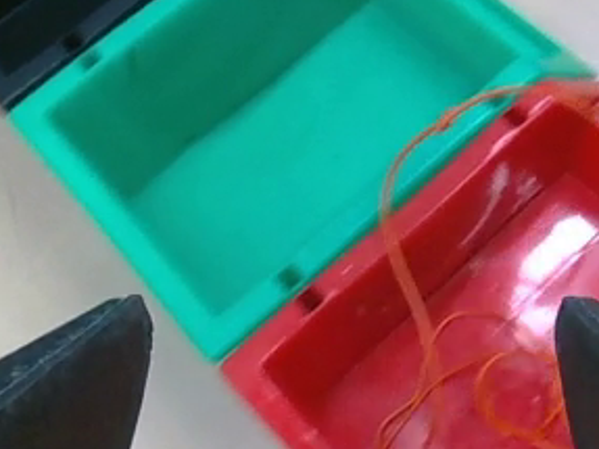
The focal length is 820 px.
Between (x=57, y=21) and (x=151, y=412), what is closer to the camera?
(x=151, y=412)

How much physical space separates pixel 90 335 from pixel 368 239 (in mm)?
138

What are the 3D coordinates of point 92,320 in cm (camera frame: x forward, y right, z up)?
(13.2, -3.2, -1.5)

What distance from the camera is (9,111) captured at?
0.293 m

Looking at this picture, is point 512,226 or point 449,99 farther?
point 449,99

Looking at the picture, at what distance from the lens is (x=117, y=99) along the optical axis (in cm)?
30.9

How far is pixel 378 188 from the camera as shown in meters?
0.259

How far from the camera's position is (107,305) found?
0.141 metres

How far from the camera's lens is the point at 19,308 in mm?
351

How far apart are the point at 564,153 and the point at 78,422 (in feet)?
0.776

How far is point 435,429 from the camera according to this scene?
299 millimetres

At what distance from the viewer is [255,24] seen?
0.334 metres

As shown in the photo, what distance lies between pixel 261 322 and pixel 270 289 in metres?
0.010

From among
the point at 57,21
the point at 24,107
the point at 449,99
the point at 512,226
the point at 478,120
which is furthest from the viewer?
the point at 57,21

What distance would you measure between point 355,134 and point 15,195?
15.2 centimetres

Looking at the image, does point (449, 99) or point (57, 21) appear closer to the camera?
point (449, 99)

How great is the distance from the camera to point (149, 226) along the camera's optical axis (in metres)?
0.350

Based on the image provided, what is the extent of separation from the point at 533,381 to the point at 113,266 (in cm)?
17.7

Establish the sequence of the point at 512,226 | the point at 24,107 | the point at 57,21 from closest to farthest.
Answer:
the point at 24,107, the point at 512,226, the point at 57,21

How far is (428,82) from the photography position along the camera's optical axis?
1.152 feet

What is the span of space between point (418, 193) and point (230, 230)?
0.356ft

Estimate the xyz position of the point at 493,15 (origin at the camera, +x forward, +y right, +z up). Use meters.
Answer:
(0.315, 0.076, 0.082)

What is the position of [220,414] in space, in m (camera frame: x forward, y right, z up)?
(0.319, -0.030, -0.073)
